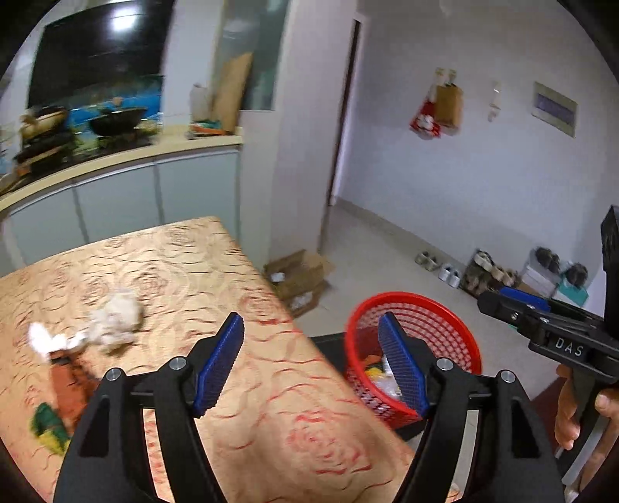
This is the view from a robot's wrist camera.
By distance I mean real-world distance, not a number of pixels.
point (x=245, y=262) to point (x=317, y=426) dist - 26.0 cm.
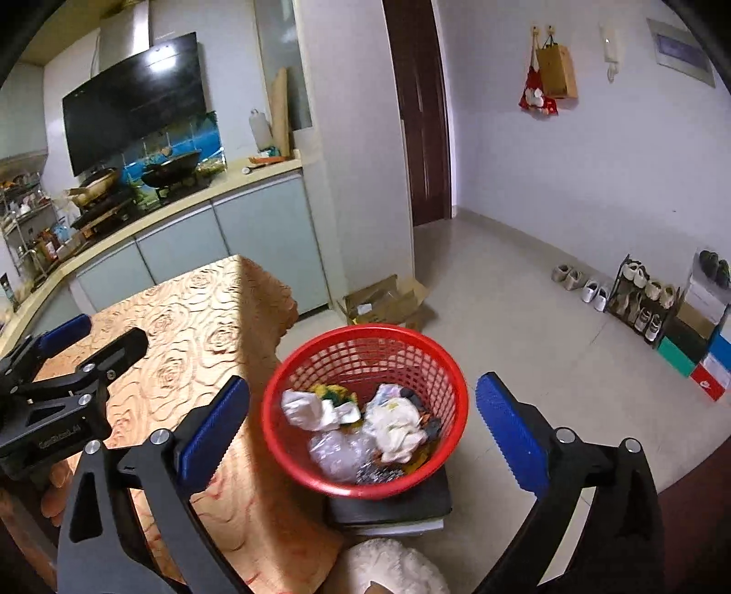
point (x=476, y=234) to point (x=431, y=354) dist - 193.1 cm.
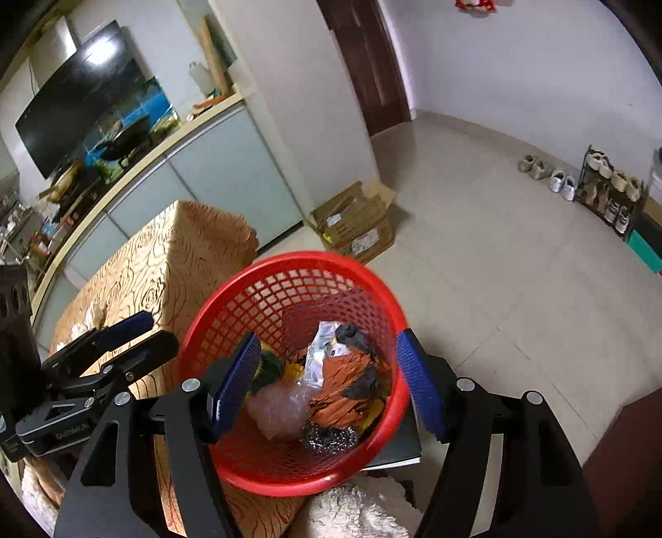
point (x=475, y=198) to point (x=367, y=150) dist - 61.0 cm.
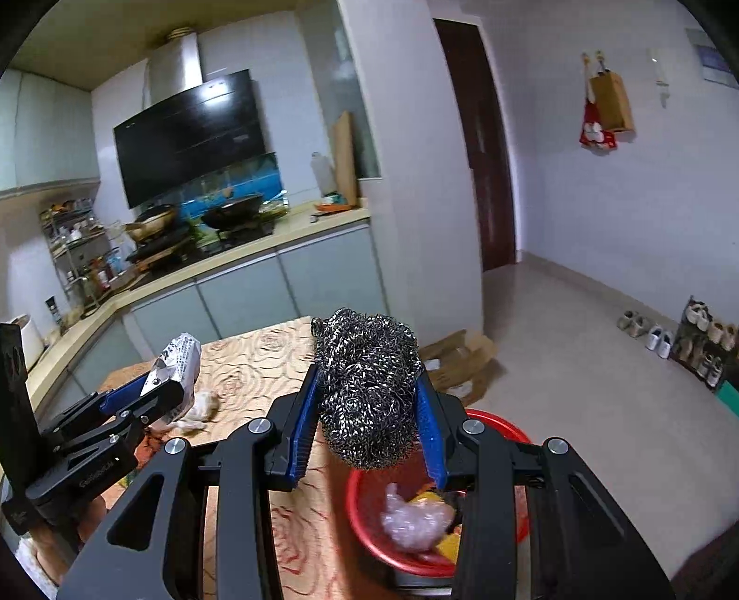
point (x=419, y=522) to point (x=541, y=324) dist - 147.3 cm.
